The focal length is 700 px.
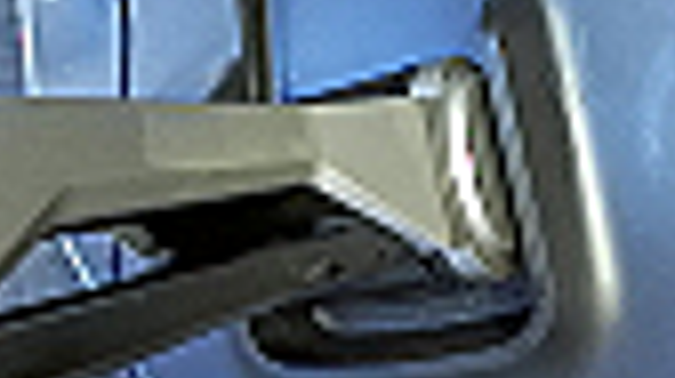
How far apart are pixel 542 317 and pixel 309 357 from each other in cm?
16.1

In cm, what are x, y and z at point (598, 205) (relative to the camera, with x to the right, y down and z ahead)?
(14.8, 0.9, 38.4)

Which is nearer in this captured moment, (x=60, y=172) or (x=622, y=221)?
(x=60, y=172)

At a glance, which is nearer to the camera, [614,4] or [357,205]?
[357,205]

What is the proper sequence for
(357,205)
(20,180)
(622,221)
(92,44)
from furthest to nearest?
(92,44)
(622,221)
(357,205)
(20,180)

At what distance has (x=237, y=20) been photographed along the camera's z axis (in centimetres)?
52.8

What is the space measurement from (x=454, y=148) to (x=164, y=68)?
0.962ft

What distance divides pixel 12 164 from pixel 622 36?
323 mm

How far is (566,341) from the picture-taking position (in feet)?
1.285

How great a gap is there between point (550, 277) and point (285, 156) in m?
0.191

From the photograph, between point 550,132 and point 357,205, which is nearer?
point 357,205

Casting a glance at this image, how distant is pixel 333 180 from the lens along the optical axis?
0.932 ft

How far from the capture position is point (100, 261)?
0.570m

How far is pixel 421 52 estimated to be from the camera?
1.538ft

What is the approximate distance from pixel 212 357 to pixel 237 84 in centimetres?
19.7

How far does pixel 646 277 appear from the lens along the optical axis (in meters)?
0.370

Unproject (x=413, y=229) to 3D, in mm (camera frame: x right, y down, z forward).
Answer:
(36, 18, 323)

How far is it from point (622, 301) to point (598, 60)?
0.137 metres

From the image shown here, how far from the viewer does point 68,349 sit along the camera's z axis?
19.2cm

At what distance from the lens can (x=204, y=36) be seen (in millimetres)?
541

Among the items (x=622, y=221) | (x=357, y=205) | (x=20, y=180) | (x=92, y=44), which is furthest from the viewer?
(x=92, y=44)

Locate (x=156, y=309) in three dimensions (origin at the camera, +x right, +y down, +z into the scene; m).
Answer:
(-0.052, 0.035, 0.217)

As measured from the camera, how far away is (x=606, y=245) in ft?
1.250
